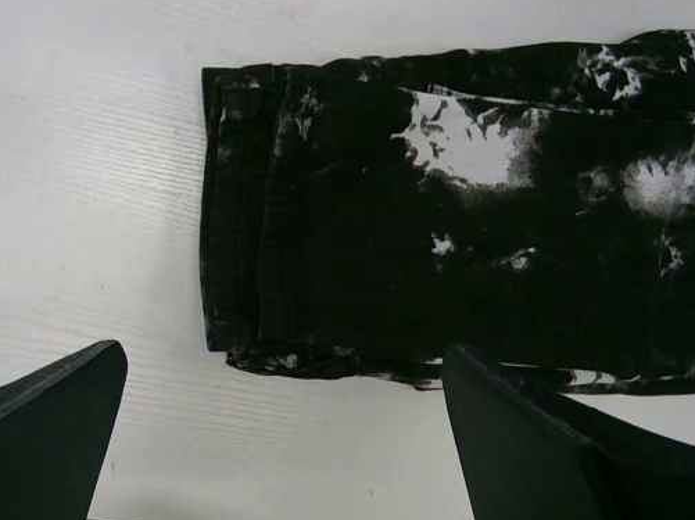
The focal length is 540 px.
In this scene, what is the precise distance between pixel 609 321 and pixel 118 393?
31.6 centimetres

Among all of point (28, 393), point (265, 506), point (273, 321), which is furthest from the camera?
point (265, 506)

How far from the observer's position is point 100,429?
12.7 cm

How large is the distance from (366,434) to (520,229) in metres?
0.161

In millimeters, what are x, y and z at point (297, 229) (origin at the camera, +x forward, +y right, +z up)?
(303, -28, 17)

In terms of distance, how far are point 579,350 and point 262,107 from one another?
0.246 meters

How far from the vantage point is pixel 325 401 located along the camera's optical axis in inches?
13.56

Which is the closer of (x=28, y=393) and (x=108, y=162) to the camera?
(x=28, y=393)

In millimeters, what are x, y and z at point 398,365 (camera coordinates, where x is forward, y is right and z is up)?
(318, 30, -62)

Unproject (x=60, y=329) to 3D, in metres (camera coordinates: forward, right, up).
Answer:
(0.304, -0.169, -0.041)

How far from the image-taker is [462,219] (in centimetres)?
32.5

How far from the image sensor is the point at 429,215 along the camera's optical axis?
321mm

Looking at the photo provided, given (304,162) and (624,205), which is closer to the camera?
(304,162)

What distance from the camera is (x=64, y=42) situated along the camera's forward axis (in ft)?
0.990

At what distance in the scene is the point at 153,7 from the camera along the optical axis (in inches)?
12.34

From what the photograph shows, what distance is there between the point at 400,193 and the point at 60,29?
21.5 centimetres

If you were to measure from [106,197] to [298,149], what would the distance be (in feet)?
0.385

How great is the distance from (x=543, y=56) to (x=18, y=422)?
1.154ft

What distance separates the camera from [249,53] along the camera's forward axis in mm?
327

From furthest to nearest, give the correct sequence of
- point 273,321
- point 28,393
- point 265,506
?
point 265,506 > point 273,321 > point 28,393

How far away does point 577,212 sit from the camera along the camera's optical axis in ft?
1.136

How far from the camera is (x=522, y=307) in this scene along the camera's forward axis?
338 millimetres

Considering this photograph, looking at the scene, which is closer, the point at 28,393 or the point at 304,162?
the point at 28,393
